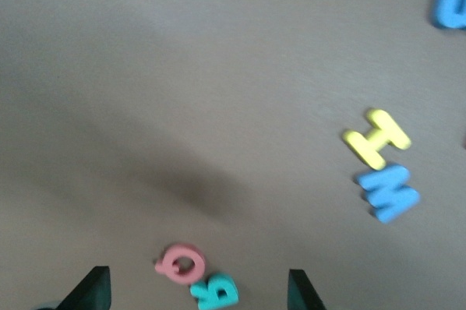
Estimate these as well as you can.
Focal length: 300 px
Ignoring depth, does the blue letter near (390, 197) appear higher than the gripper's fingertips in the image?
Yes.
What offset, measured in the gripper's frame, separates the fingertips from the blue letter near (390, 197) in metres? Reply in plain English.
Relative to the jaws and in their own frame, the blue letter near (390, 197) is 0.130 meters to the right, 0.038 meters up and 0.049 meters forward.
